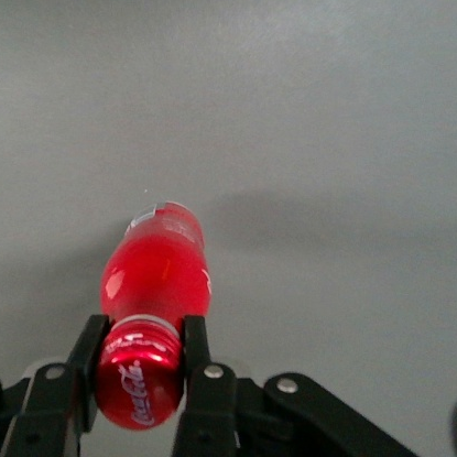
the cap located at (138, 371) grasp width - 23 millimeters
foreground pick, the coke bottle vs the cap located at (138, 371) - The cap
